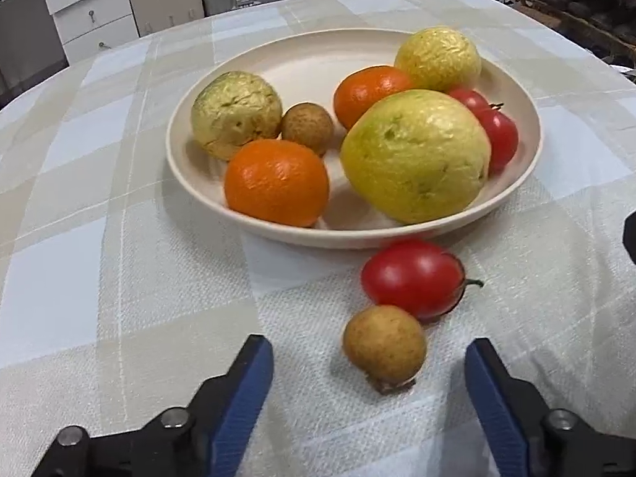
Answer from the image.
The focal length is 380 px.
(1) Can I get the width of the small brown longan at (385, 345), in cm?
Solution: 3.1cm
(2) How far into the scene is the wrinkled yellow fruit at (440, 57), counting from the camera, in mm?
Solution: 217mm
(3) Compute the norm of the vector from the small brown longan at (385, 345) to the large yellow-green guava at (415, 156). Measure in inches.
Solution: 2.9in
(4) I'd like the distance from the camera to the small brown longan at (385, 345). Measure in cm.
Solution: 12.9cm
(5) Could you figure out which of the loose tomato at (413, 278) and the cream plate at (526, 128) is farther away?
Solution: the cream plate
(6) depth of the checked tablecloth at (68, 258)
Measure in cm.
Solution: 17.9cm
